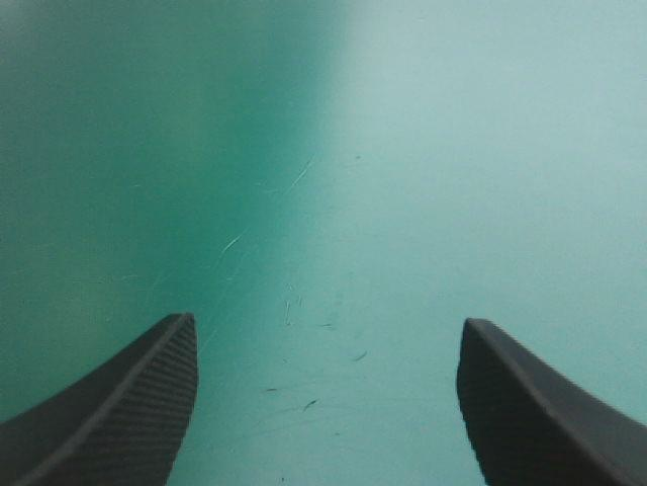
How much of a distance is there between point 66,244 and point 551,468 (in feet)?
0.928

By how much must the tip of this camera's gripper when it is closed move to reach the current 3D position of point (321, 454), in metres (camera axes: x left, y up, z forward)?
(0.002, -0.066, 0.089)

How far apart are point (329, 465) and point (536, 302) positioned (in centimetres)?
13.8

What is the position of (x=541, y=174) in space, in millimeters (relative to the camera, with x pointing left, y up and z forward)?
(-149, 31, 343)

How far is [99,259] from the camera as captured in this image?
11.18 inches

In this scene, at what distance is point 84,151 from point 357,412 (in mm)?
262

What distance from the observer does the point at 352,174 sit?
0.341 metres

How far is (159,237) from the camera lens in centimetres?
29.7

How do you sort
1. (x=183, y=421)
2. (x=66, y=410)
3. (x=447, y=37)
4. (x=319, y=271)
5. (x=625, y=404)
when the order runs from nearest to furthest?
(x=66, y=410)
(x=183, y=421)
(x=625, y=404)
(x=319, y=271)
(x=447, y=37)

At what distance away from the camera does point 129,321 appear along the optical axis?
255mm

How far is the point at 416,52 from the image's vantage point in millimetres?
469

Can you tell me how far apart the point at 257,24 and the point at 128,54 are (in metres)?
0.128

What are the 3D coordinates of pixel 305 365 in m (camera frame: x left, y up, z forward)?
(0.008, -0.070, 0.240)

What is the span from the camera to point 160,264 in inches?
11.09

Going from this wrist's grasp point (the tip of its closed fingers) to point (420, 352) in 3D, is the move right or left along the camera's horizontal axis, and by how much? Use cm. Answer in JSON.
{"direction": "right", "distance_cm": 4.6}

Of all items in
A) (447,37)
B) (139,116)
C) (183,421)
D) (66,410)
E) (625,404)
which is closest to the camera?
(66,410)

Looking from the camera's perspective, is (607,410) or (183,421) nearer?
(607,410)

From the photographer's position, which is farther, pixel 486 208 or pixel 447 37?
pixel 447 37

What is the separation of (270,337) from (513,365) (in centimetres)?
17.0

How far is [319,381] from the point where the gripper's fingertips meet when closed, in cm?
12.0

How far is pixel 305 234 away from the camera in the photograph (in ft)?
0.987

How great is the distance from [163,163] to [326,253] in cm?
13.9

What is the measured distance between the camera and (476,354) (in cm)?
10.9

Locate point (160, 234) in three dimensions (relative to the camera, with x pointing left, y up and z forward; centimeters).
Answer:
(9.7, -0.9, 29.9)

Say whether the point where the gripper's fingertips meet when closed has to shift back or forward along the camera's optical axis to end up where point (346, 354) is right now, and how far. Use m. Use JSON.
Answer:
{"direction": "forward", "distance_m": 0.122}

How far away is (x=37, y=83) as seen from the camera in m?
0.417

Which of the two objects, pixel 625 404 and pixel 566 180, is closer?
pixel 625 404
